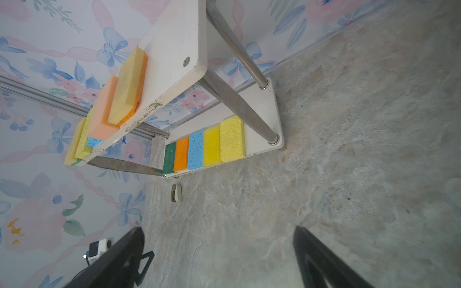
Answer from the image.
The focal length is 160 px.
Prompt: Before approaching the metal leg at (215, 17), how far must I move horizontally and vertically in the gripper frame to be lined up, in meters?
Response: The gripper should go 0.001 m to the left and 0.148 m up.

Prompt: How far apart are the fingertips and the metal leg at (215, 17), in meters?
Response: It's 0.333 m.

